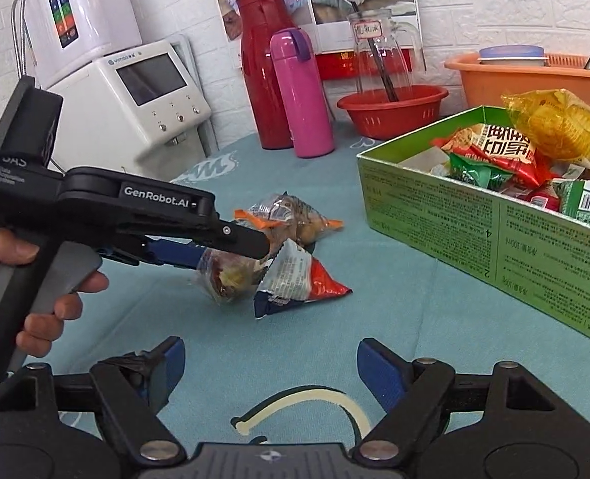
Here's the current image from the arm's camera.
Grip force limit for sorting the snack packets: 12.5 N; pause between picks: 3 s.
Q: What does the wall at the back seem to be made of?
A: It looks like white brick or brick-patterned panels.
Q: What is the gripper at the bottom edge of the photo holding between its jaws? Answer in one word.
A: Nothing
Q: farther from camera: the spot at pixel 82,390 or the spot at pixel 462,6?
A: the spot at pixel 462,6
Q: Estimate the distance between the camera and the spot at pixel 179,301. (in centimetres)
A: 30 centimeters
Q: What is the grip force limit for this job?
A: 12.5 N
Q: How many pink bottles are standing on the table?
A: Just one
